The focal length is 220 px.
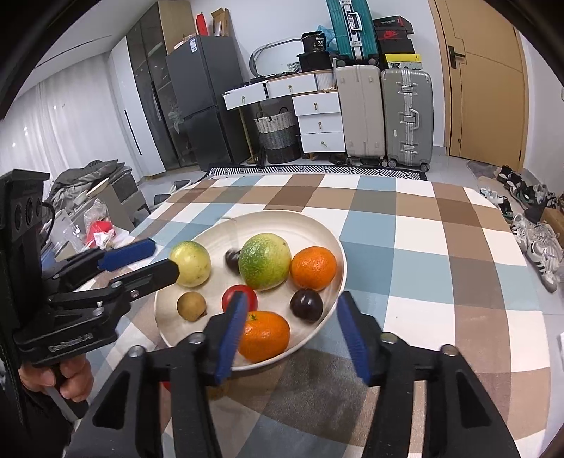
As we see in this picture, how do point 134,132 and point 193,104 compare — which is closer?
point 193,104

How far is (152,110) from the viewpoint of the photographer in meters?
1.867

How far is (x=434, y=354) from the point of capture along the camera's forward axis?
68 millimetres

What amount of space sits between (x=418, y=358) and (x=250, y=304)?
0.132 meters

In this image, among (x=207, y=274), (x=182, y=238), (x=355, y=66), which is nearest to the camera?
(x=207, y=274)

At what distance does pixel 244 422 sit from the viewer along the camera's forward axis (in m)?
0.114

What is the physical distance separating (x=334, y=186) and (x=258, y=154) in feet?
6.036

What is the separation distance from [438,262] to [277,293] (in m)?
0.168

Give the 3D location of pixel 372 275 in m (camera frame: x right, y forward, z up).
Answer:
(0.076, 0.197, -0.030)

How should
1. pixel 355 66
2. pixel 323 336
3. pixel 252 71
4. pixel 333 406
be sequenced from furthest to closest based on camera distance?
pixel 252 71, pixel 355 66, pixel 323 336, pixel 333 406

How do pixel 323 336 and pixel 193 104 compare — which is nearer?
pixel 323 336

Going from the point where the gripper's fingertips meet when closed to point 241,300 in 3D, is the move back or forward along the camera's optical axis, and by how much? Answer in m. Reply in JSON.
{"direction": "back", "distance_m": 0.020}

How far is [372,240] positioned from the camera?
233 mm

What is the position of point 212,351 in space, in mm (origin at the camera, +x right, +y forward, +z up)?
(-30, 72, -41)

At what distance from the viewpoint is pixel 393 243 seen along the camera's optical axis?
0.223 metres

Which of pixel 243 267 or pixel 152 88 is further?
pixel 152 88

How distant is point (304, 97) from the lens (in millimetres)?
1293

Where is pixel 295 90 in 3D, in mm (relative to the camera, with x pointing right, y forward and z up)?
(20, 1280, 1115)

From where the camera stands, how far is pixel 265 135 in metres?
1.629

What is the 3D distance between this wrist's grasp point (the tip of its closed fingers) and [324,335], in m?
0.055

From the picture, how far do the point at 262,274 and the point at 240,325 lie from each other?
0.078m

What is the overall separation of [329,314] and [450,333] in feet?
0.353

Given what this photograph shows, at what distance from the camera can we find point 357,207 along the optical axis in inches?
11.34

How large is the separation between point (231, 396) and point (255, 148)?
2149 mm

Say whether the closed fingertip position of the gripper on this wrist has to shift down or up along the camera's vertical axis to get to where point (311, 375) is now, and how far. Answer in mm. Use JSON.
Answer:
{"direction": "down", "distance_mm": 60}

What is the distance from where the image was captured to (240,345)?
0.135m

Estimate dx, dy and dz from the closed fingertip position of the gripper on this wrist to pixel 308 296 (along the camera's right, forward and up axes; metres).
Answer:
(0.011, 0.030, -0.003)
